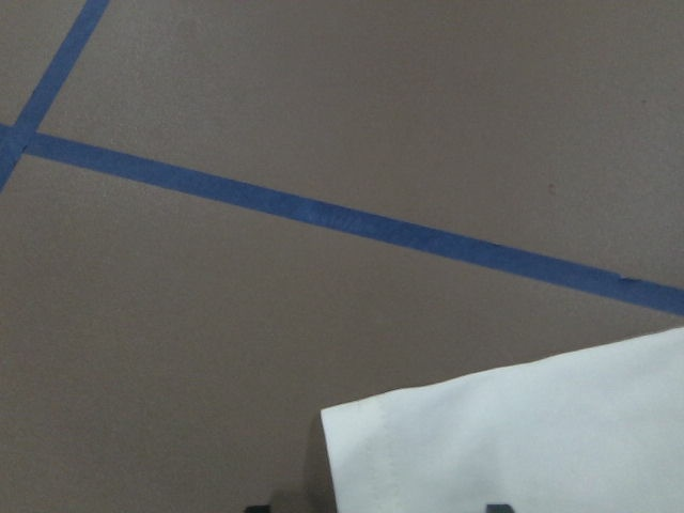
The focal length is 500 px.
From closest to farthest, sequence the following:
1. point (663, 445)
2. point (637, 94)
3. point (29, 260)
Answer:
1. point (663, 445)
2. point (29, 260)
3. point (637, 94)

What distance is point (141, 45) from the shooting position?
0.695ft

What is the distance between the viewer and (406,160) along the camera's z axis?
0.19 m

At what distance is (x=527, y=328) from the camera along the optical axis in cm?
16.9

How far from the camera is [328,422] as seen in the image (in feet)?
0.52

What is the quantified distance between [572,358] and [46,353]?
176mm

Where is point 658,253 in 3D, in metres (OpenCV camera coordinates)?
(0.114, -0.002, 0.178)

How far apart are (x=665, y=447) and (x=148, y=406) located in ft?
0.54

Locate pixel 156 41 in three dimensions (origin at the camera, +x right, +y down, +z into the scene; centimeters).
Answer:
(-8.0, -9.4, 21.3)

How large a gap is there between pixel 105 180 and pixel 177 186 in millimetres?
28

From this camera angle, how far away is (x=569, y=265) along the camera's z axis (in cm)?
17.7

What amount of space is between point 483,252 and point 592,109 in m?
0.08

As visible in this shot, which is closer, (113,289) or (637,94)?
(113,289)

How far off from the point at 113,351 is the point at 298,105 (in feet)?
0.38

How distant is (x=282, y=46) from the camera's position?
0.21 m

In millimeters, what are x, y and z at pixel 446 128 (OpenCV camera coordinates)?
(41, -52, 197)

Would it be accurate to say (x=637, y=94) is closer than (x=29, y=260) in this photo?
No

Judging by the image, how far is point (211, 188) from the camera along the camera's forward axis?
18.8 cm

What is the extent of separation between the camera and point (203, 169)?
0.626ft

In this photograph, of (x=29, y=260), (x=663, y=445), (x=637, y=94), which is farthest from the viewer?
(x=637, y=94)

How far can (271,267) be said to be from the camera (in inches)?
6.96

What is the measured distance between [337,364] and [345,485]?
3.7cm
